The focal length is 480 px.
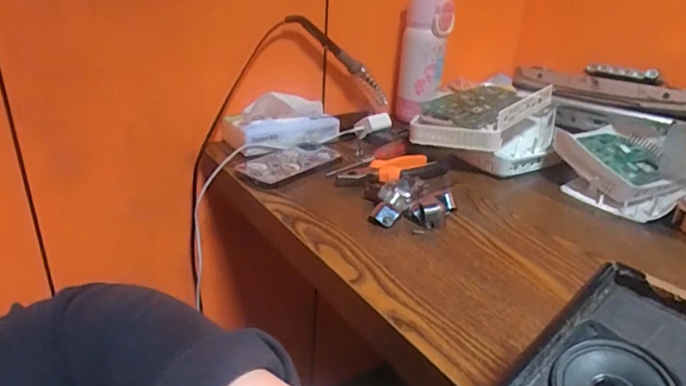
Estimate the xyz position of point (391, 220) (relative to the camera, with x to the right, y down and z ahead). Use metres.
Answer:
(0.050, 0.028, 0.501)

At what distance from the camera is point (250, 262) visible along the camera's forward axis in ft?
2.933

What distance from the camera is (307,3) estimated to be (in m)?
0.880

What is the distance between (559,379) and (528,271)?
0.744 feet

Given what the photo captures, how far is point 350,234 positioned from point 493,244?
145 mm

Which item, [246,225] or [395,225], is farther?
[246,225]

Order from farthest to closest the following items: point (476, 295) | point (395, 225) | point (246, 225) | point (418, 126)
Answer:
point (246, 225), point (418, 126), point (395, 225), point (476, 295)

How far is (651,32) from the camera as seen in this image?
0.912 m

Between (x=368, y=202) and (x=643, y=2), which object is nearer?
(x=368, y=202)

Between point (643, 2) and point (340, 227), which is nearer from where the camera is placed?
point (340, 227)

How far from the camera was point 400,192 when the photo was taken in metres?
0.540

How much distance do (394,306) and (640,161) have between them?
1.382 feet

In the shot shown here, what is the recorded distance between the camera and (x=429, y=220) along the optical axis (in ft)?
1.642

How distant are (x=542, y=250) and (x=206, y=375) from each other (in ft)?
1.193

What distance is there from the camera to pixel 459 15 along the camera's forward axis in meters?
0.863

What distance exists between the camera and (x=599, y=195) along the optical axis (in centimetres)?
57.1

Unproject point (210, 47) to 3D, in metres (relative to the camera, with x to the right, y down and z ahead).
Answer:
(-0.175, -0.192, 0.637)

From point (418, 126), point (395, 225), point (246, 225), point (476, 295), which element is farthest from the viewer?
point (246, 225)

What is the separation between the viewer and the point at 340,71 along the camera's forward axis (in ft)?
2.237

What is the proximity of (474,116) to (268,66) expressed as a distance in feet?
0.950

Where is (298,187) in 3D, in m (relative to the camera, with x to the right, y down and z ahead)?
(-0.055, -0.007, 0.597)

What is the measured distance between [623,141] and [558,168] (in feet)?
0.302

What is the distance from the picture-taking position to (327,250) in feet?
1.531
